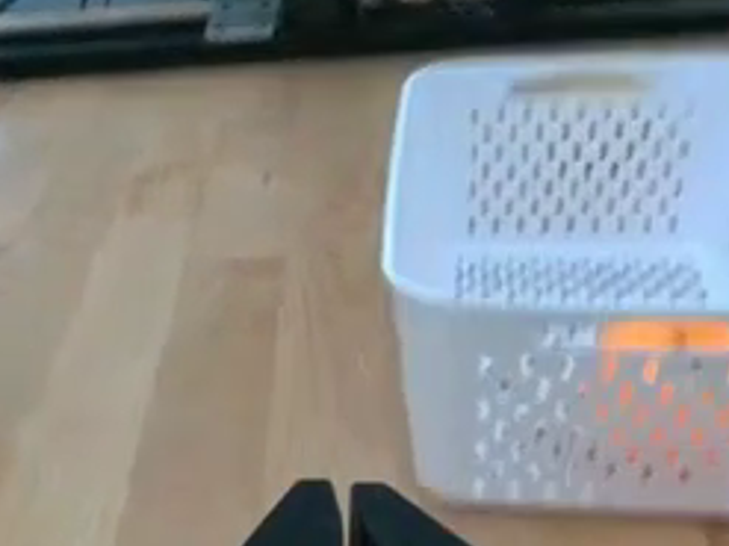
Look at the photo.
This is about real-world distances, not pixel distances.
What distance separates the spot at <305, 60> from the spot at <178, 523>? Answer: approximately 0.446 m
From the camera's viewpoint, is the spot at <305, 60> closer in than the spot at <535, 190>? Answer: no
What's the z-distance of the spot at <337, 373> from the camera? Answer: approximately 0.380 m
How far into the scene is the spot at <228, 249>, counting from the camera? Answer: approximately 0.470 m
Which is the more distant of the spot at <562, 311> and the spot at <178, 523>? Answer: the spot at <178, 523>
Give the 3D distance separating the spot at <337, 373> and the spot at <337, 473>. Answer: approximately 0.059 m
